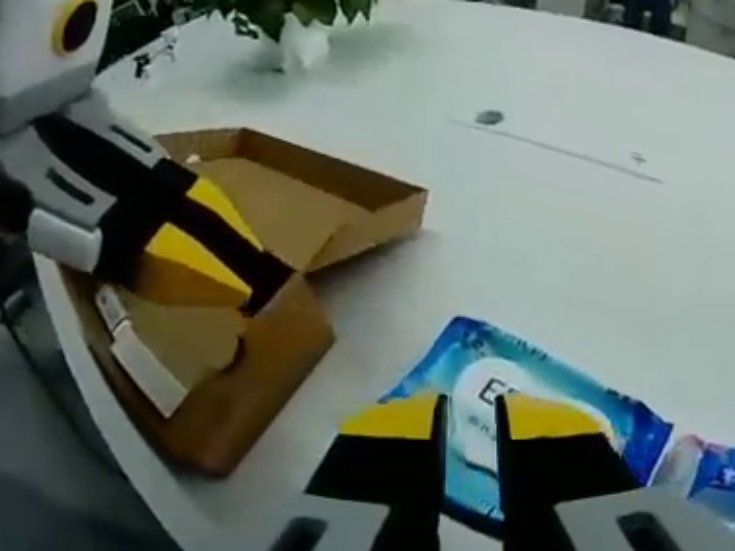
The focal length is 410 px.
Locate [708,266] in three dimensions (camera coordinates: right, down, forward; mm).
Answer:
(319, 4, 293)

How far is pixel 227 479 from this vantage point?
0.284 metres

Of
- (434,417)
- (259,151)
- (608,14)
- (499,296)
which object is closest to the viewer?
(434,417)

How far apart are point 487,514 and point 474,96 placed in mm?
553

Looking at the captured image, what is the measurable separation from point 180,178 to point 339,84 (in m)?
0.569

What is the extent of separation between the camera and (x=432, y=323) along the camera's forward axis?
33.6 cm

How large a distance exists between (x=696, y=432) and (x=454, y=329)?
202mm

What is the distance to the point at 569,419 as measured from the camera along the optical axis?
3.49 inches

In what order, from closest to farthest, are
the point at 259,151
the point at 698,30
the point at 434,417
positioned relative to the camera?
the point at 434,417 < the point at 259,151 < the point at 698,30

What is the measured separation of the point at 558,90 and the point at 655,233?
0.324 meters

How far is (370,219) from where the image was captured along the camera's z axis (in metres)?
0.307

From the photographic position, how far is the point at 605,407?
22.4cm

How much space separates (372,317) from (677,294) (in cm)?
27.2

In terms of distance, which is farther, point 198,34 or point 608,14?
point 608,14

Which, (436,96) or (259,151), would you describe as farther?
(436,96)

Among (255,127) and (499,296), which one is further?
(255,127)

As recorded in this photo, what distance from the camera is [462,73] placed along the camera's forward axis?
0.624 meters

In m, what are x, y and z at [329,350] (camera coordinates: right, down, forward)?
(-0.033, 0.063, 0.341)

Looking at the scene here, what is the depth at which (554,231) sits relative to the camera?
0.367 metres

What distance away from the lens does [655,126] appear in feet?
1.457

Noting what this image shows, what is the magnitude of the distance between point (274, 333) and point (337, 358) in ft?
0.244

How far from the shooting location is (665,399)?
239mm

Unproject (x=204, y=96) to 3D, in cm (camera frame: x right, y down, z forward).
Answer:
(-37.1, -35.9, 78.1)
